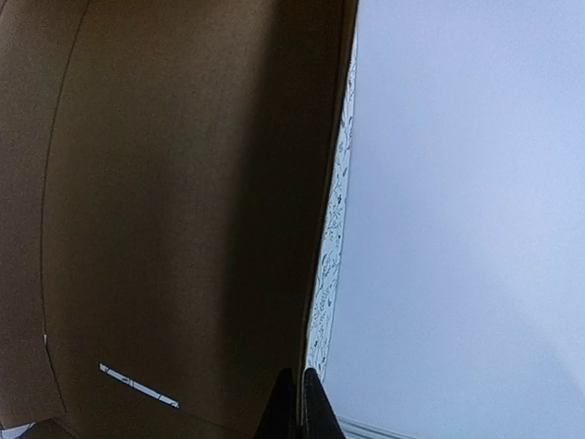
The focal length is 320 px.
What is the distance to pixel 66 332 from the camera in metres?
0.178

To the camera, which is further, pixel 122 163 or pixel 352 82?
pixel 352 82

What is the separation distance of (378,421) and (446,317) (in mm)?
324

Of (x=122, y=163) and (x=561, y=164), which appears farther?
(x=561, y=164)

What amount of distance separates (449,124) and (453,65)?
12.4cm

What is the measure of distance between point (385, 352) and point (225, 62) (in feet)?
2.139

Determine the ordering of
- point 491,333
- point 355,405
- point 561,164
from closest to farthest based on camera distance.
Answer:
point 561,164 < point 491,333 < point 355,405

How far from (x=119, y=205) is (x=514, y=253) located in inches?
24.31

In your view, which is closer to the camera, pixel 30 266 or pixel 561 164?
pixel 30 266

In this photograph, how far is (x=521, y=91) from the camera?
45.5 centimetres

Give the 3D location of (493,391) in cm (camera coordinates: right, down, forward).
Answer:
(42.9, 36.9, 51.1)

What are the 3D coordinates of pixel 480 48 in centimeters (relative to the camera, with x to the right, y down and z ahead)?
(37.0, -33.7, 48.2)

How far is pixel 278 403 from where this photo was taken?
71mm

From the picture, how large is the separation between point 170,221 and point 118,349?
0.316ft

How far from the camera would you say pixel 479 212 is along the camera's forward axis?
20.55 inches

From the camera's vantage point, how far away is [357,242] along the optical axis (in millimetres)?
646

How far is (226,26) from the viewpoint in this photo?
151 millimetres

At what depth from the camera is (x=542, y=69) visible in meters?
0.426

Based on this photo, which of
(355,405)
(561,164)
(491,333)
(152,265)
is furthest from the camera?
(355,405)

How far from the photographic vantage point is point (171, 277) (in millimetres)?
164

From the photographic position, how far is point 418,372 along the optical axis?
59.4 cm

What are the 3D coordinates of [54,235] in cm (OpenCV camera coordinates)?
(-16.6, 1.1, 17.6)

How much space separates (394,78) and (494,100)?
209mm
